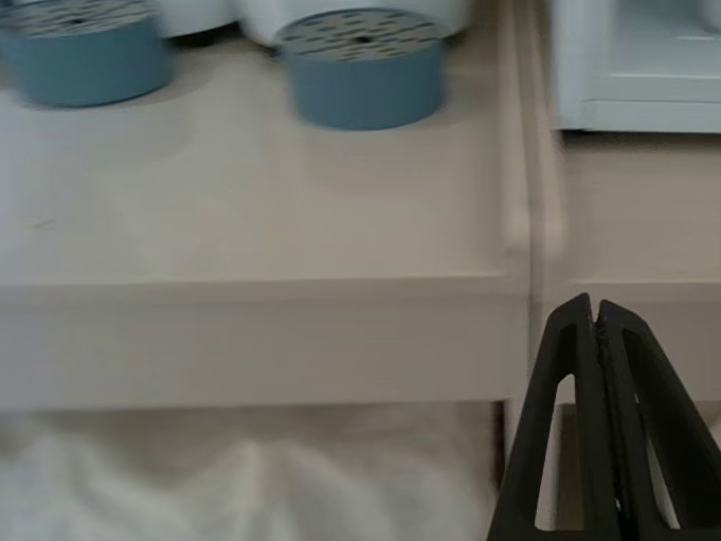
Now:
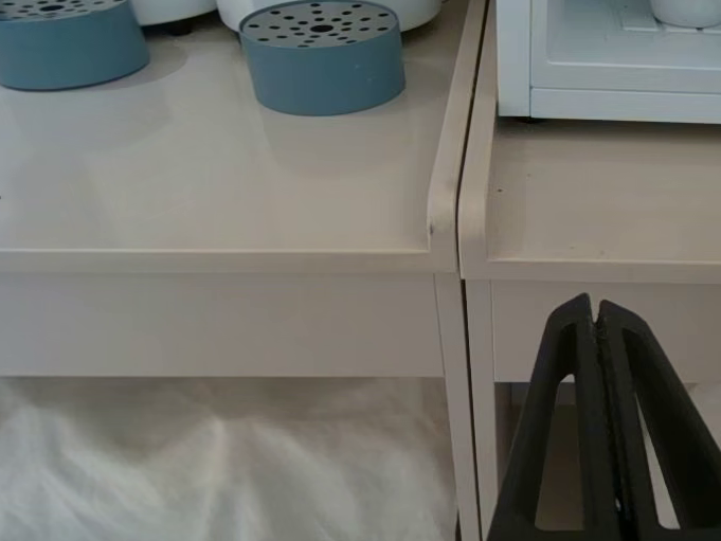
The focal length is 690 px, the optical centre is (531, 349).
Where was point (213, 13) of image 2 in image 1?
[235, 23]
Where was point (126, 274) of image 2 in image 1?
[185, 303]
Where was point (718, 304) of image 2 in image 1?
out of view
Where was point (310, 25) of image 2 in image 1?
[350, 37]
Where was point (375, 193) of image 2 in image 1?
[437, 212]
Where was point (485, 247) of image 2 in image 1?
[565, 268]
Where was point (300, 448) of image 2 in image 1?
[335, 470]
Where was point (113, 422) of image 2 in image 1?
[140, 449]
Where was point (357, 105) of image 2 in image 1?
[402, 119]
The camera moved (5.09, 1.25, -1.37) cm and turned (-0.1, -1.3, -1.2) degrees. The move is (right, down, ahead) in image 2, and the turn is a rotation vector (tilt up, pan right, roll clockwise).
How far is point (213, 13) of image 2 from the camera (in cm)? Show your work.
In image 1: (235, 23)
Lens distortion: small
With the camera's turn undone = (235, 23) rotated by (0.1, 1.3, 1.2) degrees = (260, 19)
Disparity in x = 260 − 213 = 47 px
Pixels from centre = 260 − 531 = -271 px
Depth = (focal length × move right − pixels from centre × move ahead) / disparity = (690 × 5.09 − (-271) × (-1.37)) / 47 = (3512.1 − 371.27) / 47 = 3140.83 / 47 = 66.8 cm
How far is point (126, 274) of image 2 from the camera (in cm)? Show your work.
In image 1: (185, 303)
Lens distortion: small
With the camera's turn undone = (185, 303) rotated by (0.1, 1.3, 1.2) degrees = (205, 295)
Disparity in x = 205 − 126 = 79 px
Pixels from centre = 205 − 531 = -326 px
Depth = (focal length × move right − pixels from centre × move ahead) / disparity = (690 × 5.09 − (-326) × (-1.37)) / 79 = (3512.1 − 446.62) / 79 = 3065.48 / 79 = 38.8 cm
